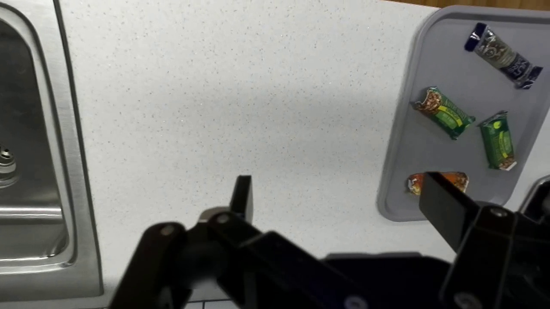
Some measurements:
Input: In terms of distance from the camera, does the sink at (73, 180) exceed the point at (149, 260)?
1) Yes
2) No
Output: 1
Input: What is the distance between the camera and the point at (267, 98)?
1) 93.6 cm
2) 169.1 cm
3) 51.8 cm
Output: 3
Input: Between the point at (124, 227) and the point at (190, 53), what's closest to the camera?
1) the point at (124, 227)
2) the point at (190, 53)
Output: 2
Input: Compute the norm of the vector from the green bar at (446, 113) to the point at (296, 58).
1) 45.9 cm
2) 28.2 cm
3) 74.6 cm
Output: 2
Input: What's the depth of the green bar at (446, 113) in this frame?
1) 6.3 cm
2) 26.6 cm
3) 12.9 cm
4) 55.0 cm
Output: 4
Input: Judge whether the point at (296, 58) lies more than 32 cm away from the camera.
1) Yes
2) No
Output: 1
Input: Now determine: the point at (148, 256) or the point at (391, 65), which is farther from the camera?
1) the point at (148, 256)
2) the point at (391, 65)
Output: 2
